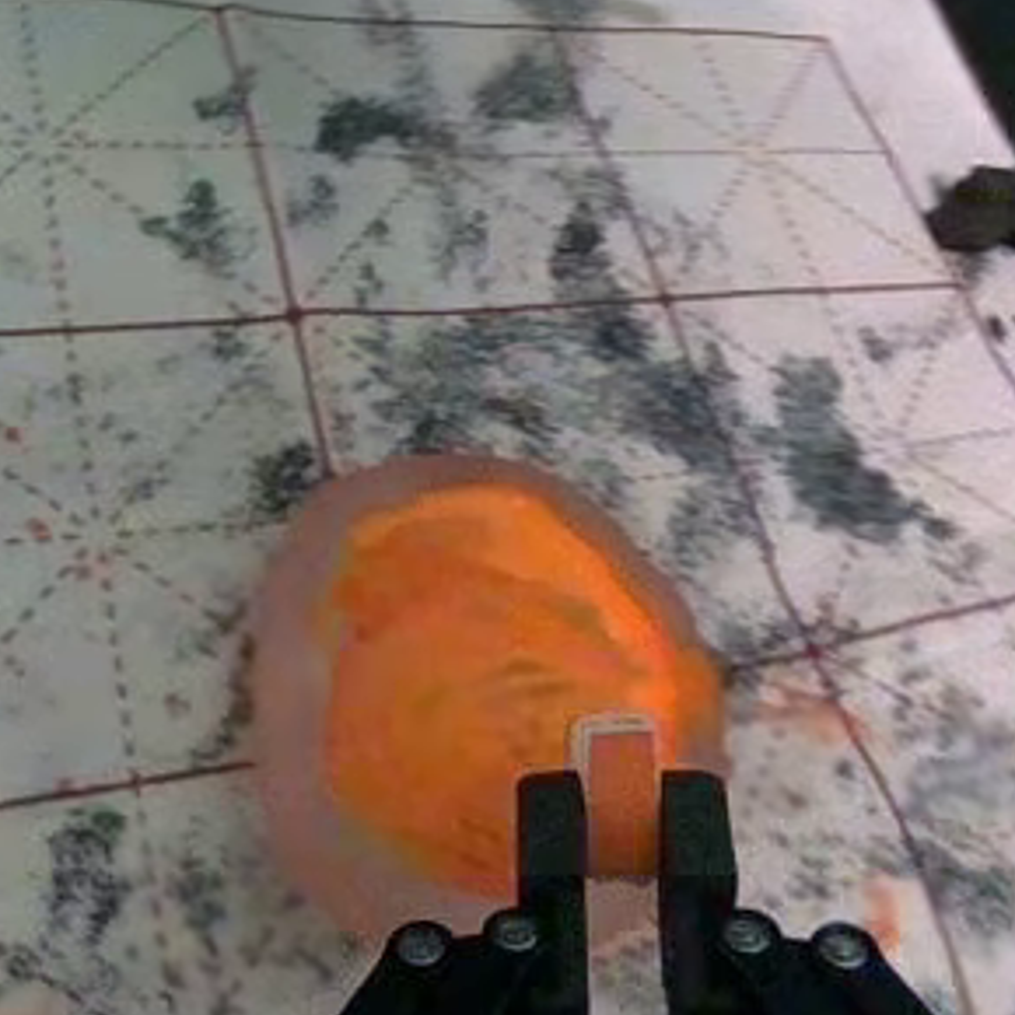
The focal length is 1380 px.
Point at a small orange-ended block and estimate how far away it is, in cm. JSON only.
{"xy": [617, 806], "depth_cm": 15.3}
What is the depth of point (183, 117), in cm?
33.6
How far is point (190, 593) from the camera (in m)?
0.271
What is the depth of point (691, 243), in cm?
37.1
